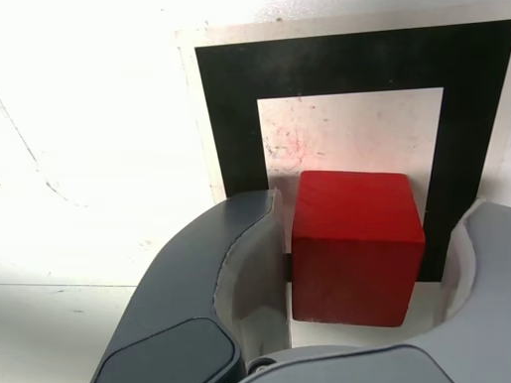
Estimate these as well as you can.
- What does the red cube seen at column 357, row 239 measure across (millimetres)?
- 38 mm
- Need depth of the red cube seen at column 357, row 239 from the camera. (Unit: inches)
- 4.5 in
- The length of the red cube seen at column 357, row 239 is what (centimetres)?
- 5.4 cm
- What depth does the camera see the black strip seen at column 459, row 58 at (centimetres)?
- 11.8 cm
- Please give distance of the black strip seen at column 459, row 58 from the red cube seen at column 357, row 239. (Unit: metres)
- 0.065 m
